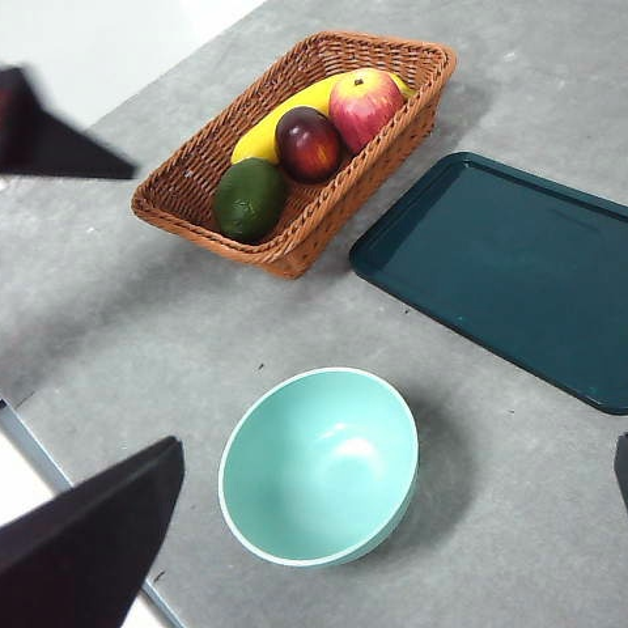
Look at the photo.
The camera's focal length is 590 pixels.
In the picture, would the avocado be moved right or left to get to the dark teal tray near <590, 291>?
Right.
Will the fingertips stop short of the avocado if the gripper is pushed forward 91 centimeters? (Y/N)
N.
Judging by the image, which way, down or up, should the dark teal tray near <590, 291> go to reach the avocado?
Up.
